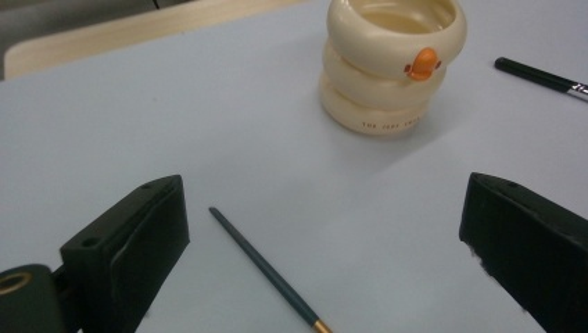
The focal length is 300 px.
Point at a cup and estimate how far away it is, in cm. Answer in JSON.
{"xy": [394, 43], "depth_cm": 19.5}
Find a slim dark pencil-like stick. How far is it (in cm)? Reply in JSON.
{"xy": [286, 290], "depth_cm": 20.0}
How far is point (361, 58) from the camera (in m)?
0.210
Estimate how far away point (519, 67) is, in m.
0.318
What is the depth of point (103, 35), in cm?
37.8
